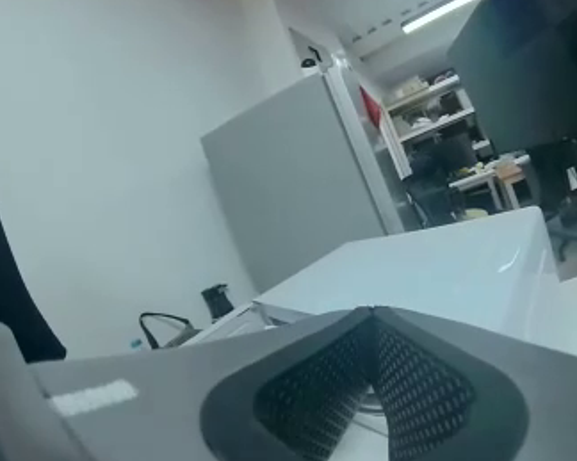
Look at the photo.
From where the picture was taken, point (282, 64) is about 1431 mm away.
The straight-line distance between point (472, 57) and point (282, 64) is 1101 mm.
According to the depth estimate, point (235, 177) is 956 mm from the camera.
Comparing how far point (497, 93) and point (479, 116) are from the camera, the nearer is point (497, 93).
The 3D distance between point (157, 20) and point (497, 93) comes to 1726 mm.
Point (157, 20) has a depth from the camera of 1067 mm.
